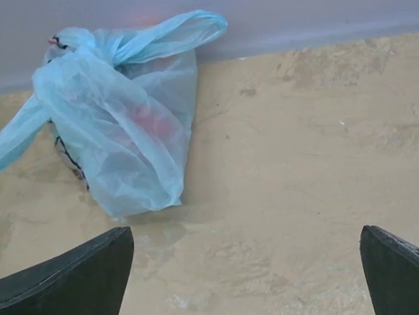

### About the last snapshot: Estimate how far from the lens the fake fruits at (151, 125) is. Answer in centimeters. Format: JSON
{"answer_cm": 43.0}

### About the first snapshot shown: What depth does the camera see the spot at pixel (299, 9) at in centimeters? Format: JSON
{"answer_cm": 55.4}

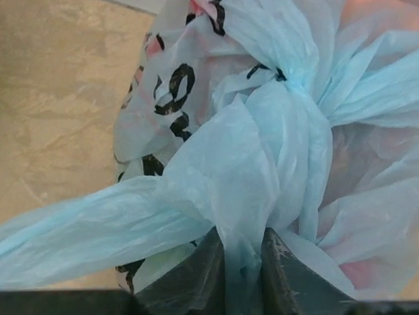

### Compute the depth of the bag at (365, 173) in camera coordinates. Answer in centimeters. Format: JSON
{"answer_cm": 20.6}

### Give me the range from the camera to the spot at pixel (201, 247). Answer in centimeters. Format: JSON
{"answer_cm": 11.7}

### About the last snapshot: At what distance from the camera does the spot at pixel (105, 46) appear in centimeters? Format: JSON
{"answer_cm": 31.7}

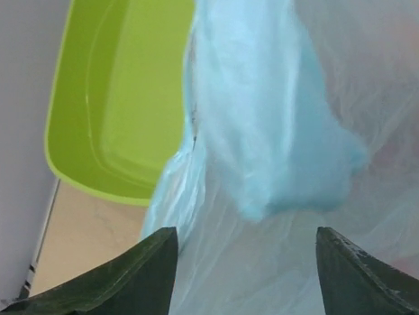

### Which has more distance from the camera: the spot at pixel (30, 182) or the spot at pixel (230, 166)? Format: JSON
{"answer": "spot at pixel (30, 182)"}

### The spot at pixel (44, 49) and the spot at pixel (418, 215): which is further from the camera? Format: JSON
{"answer": "spot at pixel (44, 49)"}

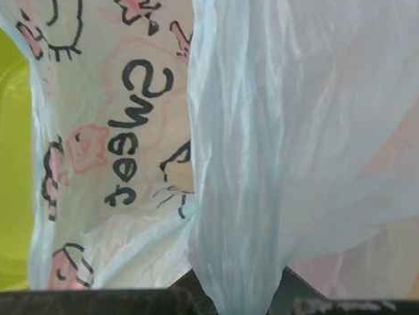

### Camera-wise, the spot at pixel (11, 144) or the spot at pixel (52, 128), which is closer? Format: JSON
{"answer": "spot at pixel (52, 128)"}

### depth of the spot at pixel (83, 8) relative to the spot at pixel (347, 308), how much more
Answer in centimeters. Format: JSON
{"answer_cm": 17.6}

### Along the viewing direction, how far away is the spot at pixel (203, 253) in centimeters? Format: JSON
{"answer_cm": 9.5}

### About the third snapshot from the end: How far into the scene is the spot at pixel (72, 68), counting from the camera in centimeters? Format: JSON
{"answer_cm": 31.3}

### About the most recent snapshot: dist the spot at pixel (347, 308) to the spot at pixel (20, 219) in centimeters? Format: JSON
{"answer_cm": 60.1}

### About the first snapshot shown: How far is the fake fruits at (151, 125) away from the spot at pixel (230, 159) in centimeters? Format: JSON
{"answer_cm": 11.3}

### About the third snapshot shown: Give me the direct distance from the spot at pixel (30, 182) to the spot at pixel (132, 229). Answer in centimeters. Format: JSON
{"answer_cm": 26.0}

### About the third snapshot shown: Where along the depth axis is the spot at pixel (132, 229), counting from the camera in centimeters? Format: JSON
{"answer_cm": 54.2}

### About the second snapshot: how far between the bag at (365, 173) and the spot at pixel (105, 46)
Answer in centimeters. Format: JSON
{"answer_cm": 22.1}

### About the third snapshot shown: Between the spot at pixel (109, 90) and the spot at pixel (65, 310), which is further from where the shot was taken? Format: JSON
{"answer": "spot at pixel (109, 90)"}

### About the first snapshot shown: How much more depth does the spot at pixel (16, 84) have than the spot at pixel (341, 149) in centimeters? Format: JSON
{"answer_cm": 21.0}

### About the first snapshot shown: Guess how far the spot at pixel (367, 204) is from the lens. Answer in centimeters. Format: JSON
{"answer_cm": 41.3}

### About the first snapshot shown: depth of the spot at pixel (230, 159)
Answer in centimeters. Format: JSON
{"answer_cm": 48.7}

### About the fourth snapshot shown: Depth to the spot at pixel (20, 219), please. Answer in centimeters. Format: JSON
{"answer_cm": 56.2}

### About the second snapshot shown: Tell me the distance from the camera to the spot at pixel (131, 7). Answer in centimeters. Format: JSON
{"answer_cm": 33.2}

